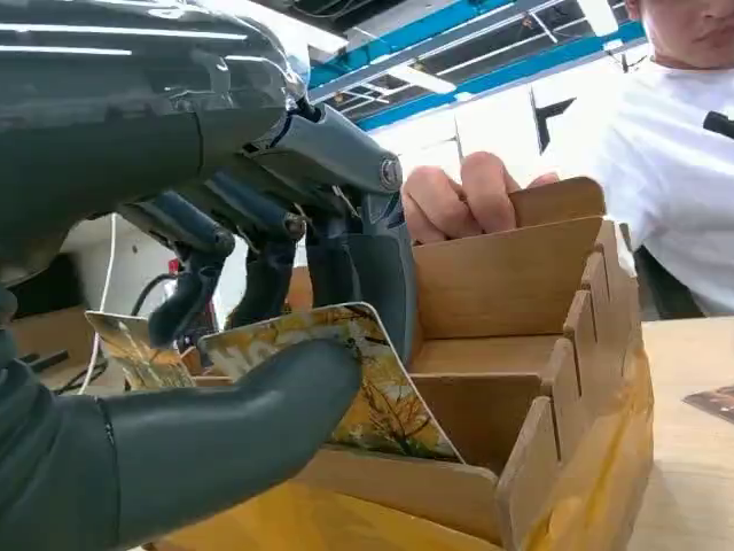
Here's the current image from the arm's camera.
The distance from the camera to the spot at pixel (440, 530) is 4.8 inches.
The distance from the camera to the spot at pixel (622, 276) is 7.9 inches.
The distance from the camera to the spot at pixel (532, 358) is 8.8 inches.
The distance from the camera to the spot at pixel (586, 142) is 27.5 inches.
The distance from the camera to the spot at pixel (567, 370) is 5.5 inches.
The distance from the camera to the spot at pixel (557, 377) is 5.3 inches.
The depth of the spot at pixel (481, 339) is 10.0 inches.
